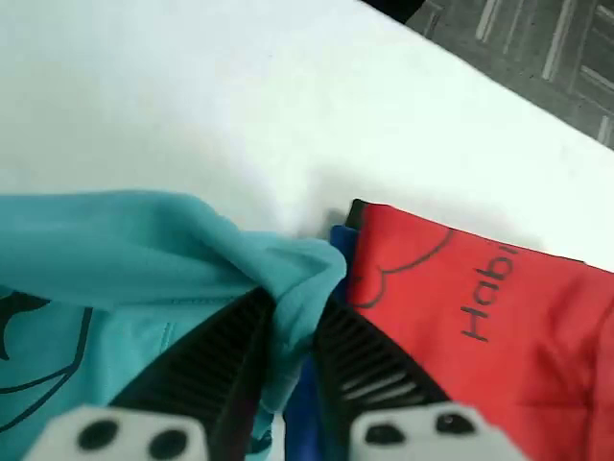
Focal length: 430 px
Q: Distance of the red shirt at (x=460, y=307) from the lens, in cm?
A: Roughly 22 cm
Q: Checking: how far is the surface at (x=482, y=356) from my camera right now, in cm?
A: Roughly 22 cm
Q: distance from the red shirt at (x=460, y=307) to the surface at (x=79, y=72), in cm?
A: Roughly 25 cm
